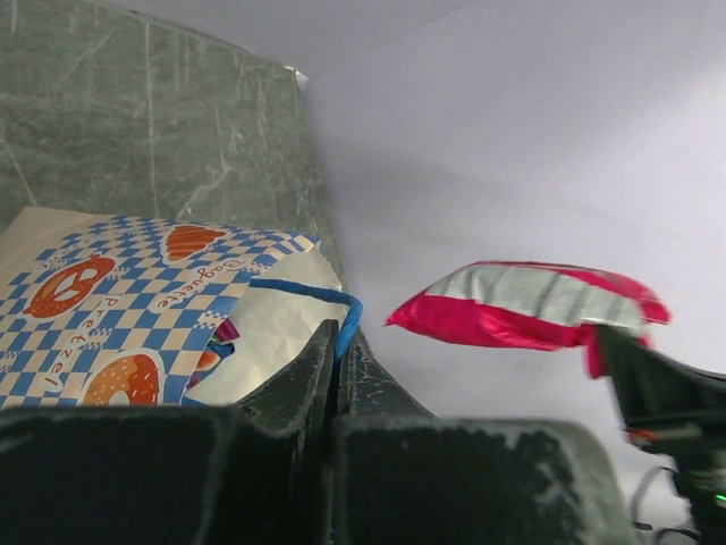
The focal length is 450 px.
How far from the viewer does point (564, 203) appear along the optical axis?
73.2 centimetres

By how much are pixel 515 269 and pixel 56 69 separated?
52.3 cm

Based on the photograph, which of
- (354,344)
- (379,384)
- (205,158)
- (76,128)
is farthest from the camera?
(205,158)

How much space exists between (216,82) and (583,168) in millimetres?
591

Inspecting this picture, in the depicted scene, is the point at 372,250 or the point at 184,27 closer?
the point at 184,27

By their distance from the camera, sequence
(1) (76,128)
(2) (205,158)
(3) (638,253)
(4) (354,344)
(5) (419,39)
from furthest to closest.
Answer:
(5) (419,39)
(3) (638,253)
(2) (205,158)
(1) (76,128)
(4) (354,344)

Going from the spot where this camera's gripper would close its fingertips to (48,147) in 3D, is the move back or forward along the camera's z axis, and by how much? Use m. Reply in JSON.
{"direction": "forward", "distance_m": 0.298}

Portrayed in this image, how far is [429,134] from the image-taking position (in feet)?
2.65

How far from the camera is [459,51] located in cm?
75.7

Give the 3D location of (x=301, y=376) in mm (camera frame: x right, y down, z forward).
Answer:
(-13, 22, 95)

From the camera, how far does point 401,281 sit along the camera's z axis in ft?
2.94

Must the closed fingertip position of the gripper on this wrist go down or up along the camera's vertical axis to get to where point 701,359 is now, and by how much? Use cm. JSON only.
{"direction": "down", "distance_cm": 11.6}

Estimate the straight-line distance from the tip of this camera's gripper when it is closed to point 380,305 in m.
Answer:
0.78

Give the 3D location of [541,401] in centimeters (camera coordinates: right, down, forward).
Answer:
(33.9, 23.7, 83.3)

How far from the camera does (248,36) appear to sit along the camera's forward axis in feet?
2.31

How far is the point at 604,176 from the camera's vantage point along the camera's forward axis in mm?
697

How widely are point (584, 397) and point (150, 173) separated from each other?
2.604 feet

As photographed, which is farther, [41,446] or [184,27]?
[184,27]

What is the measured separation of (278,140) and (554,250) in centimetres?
51.4

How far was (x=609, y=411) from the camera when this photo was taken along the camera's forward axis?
0.79m

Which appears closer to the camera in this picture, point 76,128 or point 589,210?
point 76,128

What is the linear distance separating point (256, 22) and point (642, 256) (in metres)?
0.70

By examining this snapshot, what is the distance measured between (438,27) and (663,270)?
0.55 meters

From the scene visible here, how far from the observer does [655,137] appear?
2.153 ft

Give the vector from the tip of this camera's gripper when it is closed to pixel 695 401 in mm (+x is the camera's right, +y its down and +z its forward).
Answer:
(255, 78, 188)

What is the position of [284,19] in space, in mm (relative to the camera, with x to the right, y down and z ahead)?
(-119, -391, 674)

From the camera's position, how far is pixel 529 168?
0.74m
